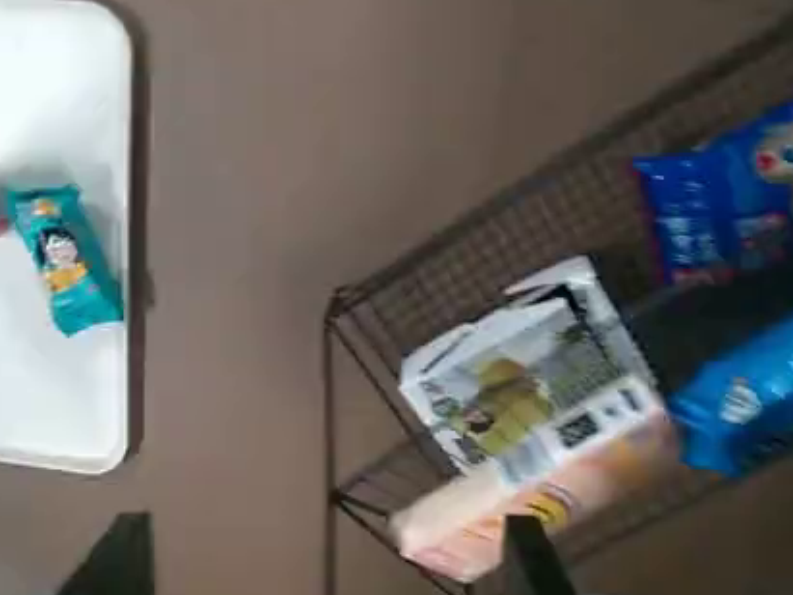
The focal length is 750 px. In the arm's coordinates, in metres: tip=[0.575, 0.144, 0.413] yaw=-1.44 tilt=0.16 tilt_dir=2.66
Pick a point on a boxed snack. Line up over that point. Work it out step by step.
Boxed snack: at (496, 383)
Spot straight below the gripper: (415, 208)
Error right in the picture ≈ 0.060 m
Error up in the picture ≈ -0.112 m
Picture right, in the arm's axes = (cos(yaw), sin(yaw)) = (cos(-1.44), sin(-1.44)) = (0.130, -0.991)
Picture up, in the arm's axes = (-sin(yaw), cos(yaw)) = (0.991, 0.130)
Move = error right × picture right + error up × picture up = 0.060 × (0.130, -0.991) + (-0.112) × (0.991, 0.130) = (-0.103, -0.074) m
New position = tip + move = (0.575, 0.144) + (-0.103, -0.074) = (0.472, 0.070) m
Distance to move = √((-0.103)² + (-0.074)²) = 0.127 m
Lined up to begin with (within 0.02 m)? 0.127 ≥ 0.02, so no
